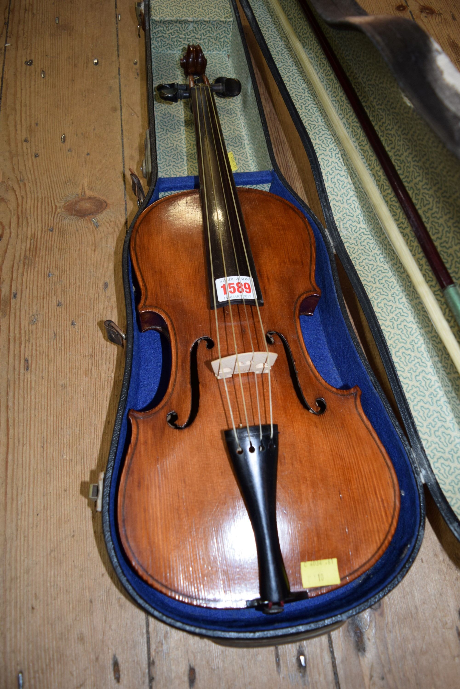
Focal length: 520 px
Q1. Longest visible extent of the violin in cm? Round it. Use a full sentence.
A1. Judging from the image, the violin is about 50 cm long.

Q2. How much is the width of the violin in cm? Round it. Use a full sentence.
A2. The span of the violin from edge to edge is 20 cm.

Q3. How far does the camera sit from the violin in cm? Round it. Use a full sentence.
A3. Seen from the camera, the violin lies at a depth of 46 cm.

